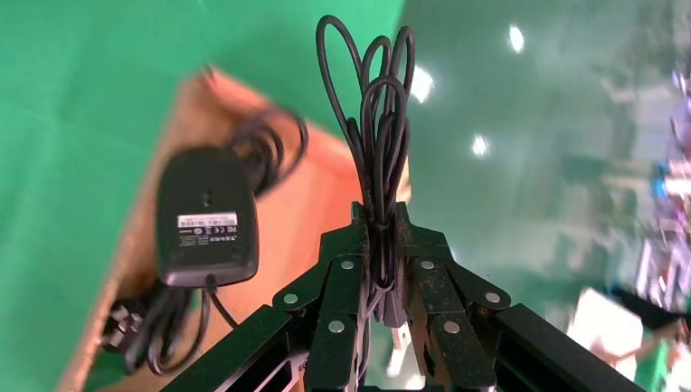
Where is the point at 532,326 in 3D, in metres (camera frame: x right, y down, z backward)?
(0.043, 0.030, -0.089)

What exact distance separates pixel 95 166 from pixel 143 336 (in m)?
0.12

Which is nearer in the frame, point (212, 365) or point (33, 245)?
point (212, 365)

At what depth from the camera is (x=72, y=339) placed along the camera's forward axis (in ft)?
0.85

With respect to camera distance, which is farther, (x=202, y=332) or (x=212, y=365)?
(x=202, y=332)

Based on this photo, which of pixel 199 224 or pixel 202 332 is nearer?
pixel 199 224

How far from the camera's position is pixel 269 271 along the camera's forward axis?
358mm

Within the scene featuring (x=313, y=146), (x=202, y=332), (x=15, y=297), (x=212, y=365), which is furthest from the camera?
(x=313, y=146)

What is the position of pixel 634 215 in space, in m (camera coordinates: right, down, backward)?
(1.848, 0.127, -2.465)

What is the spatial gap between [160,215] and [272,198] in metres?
0.12

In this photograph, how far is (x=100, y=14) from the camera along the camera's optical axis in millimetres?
250

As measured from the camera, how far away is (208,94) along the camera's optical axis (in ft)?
0.97

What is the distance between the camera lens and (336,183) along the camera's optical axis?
0.39 metres

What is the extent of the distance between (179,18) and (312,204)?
187 millimetres

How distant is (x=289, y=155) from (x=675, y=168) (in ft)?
10.70

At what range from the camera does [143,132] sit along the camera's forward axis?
0.28 metres

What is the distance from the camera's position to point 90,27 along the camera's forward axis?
24.7 centimetres

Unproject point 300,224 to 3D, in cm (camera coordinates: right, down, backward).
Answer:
(-4.2, 2.8, -37.5)

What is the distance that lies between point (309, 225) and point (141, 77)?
7.39 inches

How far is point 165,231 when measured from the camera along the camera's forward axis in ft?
0.78

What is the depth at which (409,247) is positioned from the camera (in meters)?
0.12

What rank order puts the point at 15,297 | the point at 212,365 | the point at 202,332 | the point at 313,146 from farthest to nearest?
the point at 313,146 → the point at 202,332 → the point at 15,297 → the point at 212,365

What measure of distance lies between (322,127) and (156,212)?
18.3cm
